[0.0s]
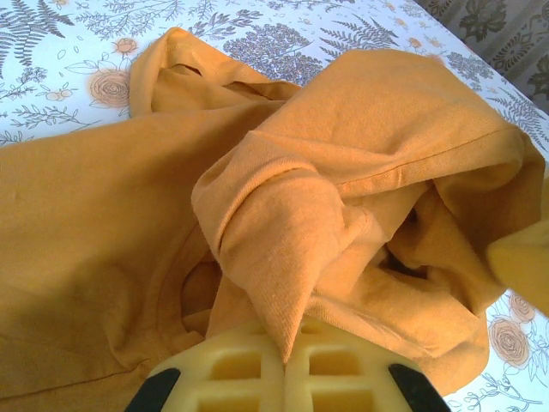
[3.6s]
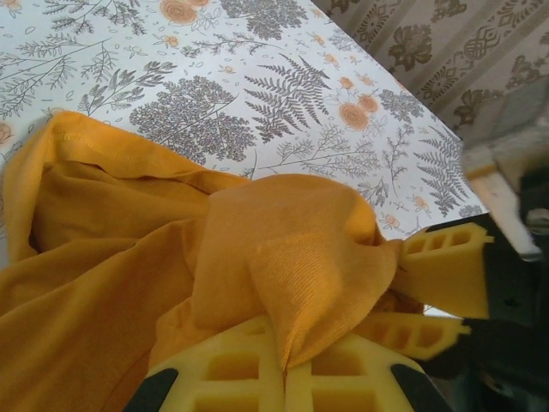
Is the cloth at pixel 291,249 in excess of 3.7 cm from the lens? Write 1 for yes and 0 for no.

1

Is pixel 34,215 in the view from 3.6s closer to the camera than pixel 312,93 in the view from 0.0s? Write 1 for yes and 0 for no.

0

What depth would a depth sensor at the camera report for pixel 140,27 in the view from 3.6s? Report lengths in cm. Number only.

34.6

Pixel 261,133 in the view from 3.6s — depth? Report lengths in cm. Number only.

34.3

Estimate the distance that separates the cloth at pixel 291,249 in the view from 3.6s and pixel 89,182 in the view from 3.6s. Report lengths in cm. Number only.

20.0

